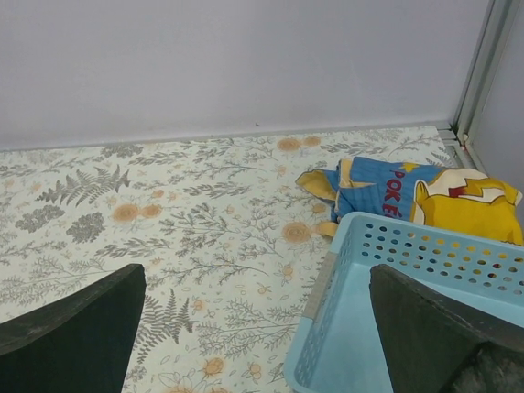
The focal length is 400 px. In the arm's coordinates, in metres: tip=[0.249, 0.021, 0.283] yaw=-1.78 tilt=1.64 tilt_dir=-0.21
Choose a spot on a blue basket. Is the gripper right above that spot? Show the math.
Blue basket: pixel (507, 276)
Where the gripper would land: below the image
Gap right in the image ≈ 0.233 m
Gap up in the image ≈ 0.153 m
Image right, in the arm's axes = (cos(yaw), sin(yaw)) = (cos(-1.78), sin(-1.78)) = (-0.208, -0.978)
Image up, in the arm's axes = (-sin(yaw), cos(yaw)) = (0.978, -0.208)
Move = gap right · image right + gap up · image up = 0.233 · (-0.208, -0.978) + 0.153 · (0.978, -0.208) = (0.101, -0.260) m
Target = tip + move = (0.249, 0.021) + (0.101, -0.260) = (0.350, -0.239) m
Length of the move = √(0.101² + (-0.260)²) = 0.279 m
Lined up (within 0.02 m)? 0.279 ≥ 0.02, so no
